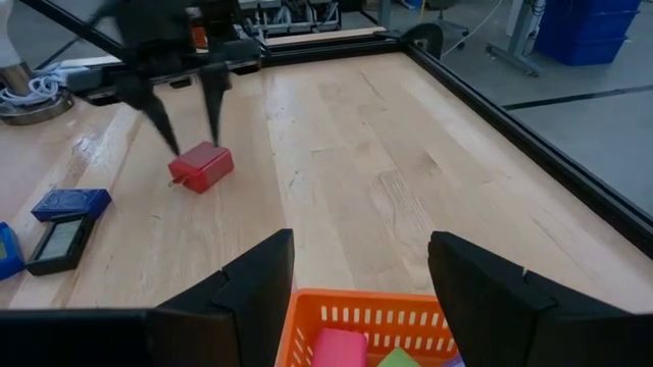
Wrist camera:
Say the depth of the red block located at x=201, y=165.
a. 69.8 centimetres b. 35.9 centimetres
b
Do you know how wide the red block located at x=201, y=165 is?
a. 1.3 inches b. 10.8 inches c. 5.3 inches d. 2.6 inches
d
